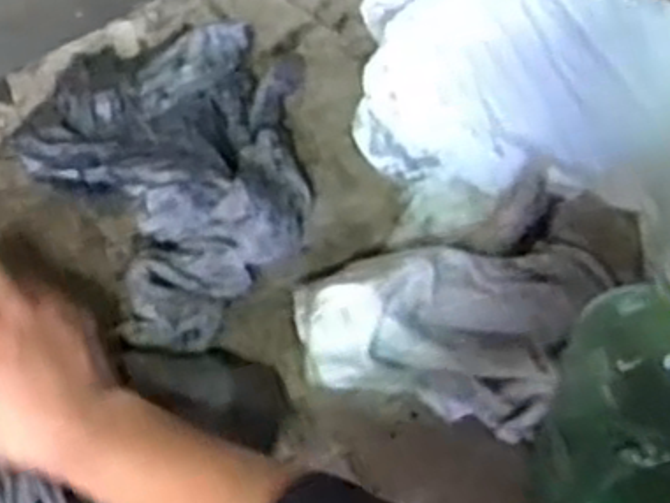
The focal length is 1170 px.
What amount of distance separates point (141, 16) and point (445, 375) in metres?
0.328

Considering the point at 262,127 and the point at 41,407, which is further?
the point at 262,127

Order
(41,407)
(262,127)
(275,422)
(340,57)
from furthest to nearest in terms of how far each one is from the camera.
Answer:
(340,57) > (262,127) > (275,422) > (41,407)

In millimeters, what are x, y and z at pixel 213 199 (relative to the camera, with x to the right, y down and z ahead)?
(-67, -29, 640)

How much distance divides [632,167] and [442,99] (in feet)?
0.397

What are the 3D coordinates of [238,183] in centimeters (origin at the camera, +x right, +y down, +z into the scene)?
(-5.3, -3.7, 63.5)

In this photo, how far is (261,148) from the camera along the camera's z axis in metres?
0.664

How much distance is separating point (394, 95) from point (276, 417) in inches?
8.64

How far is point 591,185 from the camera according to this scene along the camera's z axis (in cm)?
70.6

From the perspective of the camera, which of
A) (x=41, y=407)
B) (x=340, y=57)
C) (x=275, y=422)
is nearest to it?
(x=41, y=407)

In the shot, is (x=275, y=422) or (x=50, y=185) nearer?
(x=275, y=422)

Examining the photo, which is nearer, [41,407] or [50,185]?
[41,407]

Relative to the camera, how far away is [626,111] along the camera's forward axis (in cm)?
70.3

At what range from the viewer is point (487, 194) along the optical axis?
714 mm

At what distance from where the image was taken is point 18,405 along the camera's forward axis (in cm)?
54.7

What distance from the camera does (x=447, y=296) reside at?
2.034ft

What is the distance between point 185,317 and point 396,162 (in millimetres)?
173

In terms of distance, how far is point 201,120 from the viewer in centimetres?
67.2

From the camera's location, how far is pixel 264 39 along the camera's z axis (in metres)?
0.783

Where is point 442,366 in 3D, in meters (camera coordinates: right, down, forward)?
(0.056, 0.061, 0.625)

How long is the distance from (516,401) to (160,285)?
0.207 meters

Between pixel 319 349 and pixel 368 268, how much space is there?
55 mm

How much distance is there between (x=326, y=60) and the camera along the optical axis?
0.778 metres
